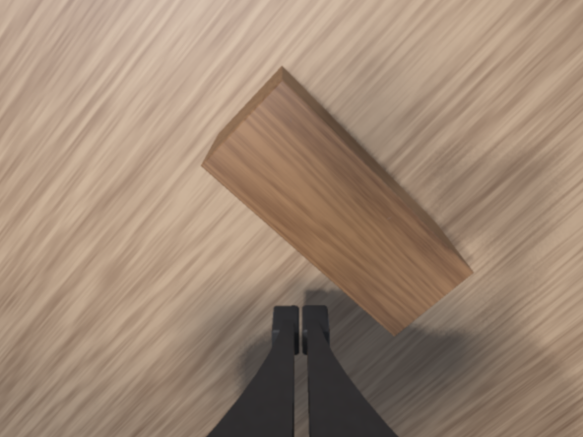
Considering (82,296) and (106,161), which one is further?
(82,296)

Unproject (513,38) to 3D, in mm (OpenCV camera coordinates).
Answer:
(84, -68, 188)

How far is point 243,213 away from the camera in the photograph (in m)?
0.213

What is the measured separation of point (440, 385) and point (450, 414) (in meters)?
0.021

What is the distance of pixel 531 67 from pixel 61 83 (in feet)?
0.597

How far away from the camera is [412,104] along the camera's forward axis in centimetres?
19.7

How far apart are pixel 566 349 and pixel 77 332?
9.38 inches

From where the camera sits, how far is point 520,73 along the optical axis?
7.61 inches

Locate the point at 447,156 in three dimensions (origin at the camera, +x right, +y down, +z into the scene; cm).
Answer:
(6.5, -2.6, 20.5)

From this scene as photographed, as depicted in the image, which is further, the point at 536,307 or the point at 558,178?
the point at 536,307

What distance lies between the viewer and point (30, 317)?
230 mm

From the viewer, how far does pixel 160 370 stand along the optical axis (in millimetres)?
243

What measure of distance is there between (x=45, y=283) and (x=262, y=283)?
9.8cm

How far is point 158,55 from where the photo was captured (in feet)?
0.618

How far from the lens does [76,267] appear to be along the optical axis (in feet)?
0.725

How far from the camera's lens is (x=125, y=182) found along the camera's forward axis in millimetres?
207
